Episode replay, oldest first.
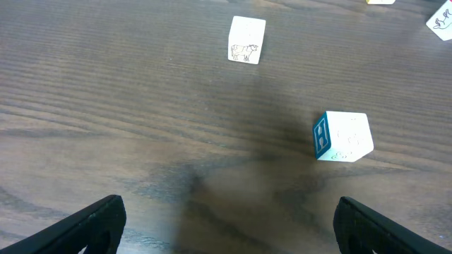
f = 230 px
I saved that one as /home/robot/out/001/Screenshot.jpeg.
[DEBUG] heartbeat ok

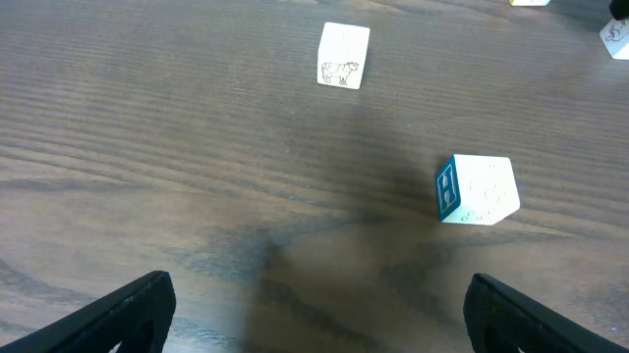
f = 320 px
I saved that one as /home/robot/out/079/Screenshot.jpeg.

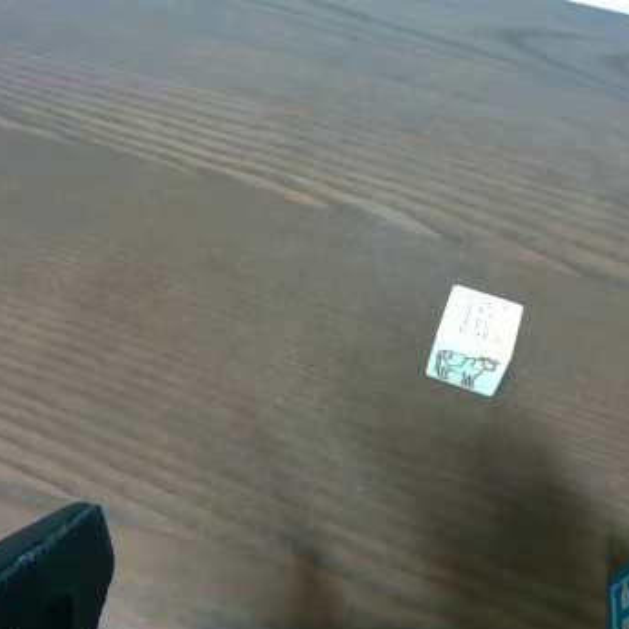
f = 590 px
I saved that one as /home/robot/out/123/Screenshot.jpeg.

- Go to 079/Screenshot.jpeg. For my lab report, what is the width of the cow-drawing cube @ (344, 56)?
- That'd be about 0.031 metres.
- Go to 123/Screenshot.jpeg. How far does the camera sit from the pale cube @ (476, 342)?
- Roughly 0.232 metres.
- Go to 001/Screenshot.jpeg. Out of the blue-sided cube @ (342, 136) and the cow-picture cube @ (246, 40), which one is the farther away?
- The cow-picture cube is further away.
